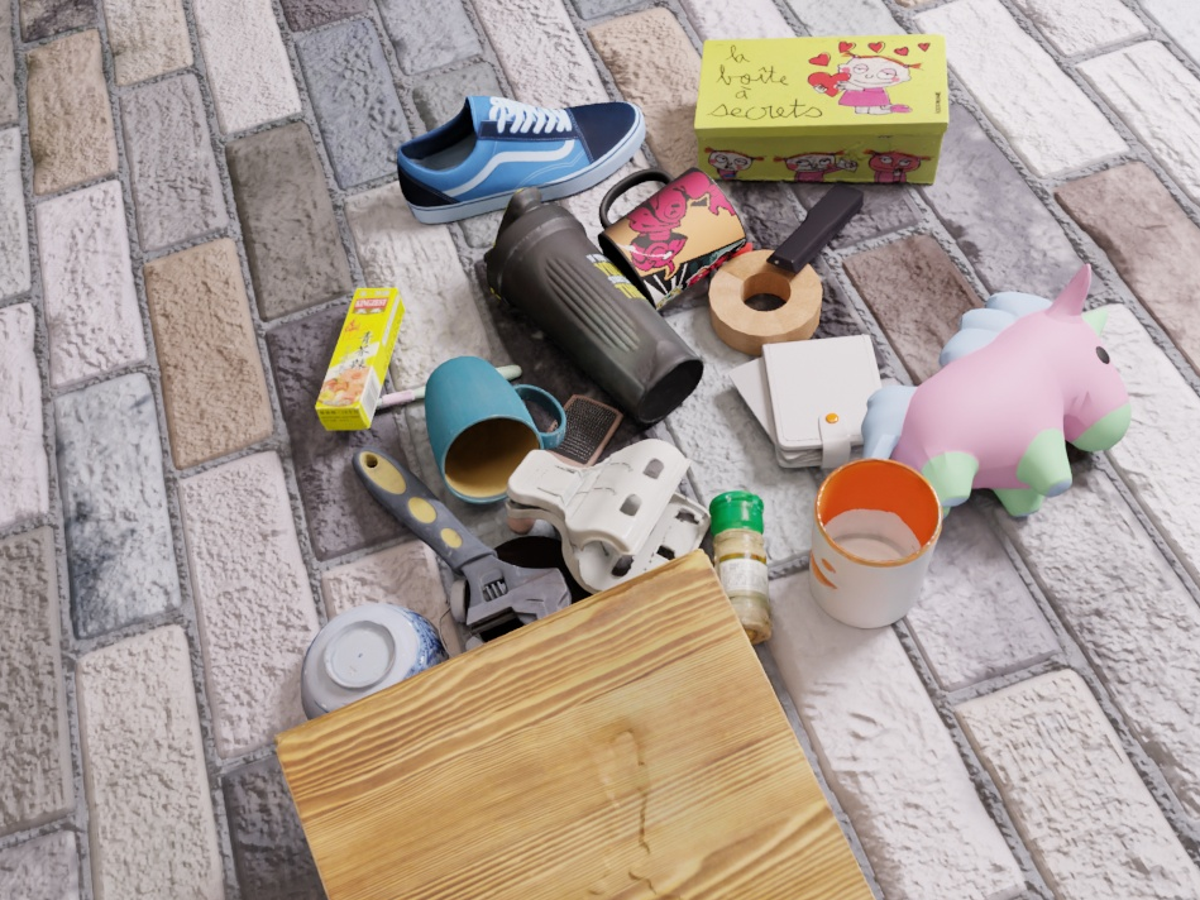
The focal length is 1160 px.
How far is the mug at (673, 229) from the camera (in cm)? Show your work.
Opposite edges: (612, 261), (721, 189)
True span parallel to the image plane ≈ 11.2 cm
Span in the image = sqrt((721 - 612)^2 + (261 - 189)^2) = 131 px
Distance from the camera = focal length * true span / span in the image = 1160 * 11.2 / 131 = 99.2 cm
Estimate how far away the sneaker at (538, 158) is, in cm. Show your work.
Opposite edges: (398, 172), (644, 119)
True span parallel to the image plane ≈ 23.4 cm
Span in the image = sqrt((644 - 398)^2 + (172 - 119)^2) = 252 px
Distance from the camera = focal length * true span / span in the image = 1160 * 23.4 / 252 = 107.7 cm
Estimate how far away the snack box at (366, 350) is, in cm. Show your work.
Opposite edges: (384, 287), (338, 431)
True span parallel to the image plane ≈ 12.9 cm
Span in the image = sqrt((384 - 338)^2 + (431 - 287)^2) = 151 px
Distance from the camera = focal length * true span / span in the image = 1160 * 12.9 / 151 = 99.1 cm
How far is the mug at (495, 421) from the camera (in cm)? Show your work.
Opposite edges: (477, 356), (477, 504)
True span parallel to the image plane ≈ 11.8 cm
Span in the image = 504 - 356 = 148 px
Distance from the camera = focal length * true span / span in the image = 1160 * 11.8 / 148 = 92.5 cm
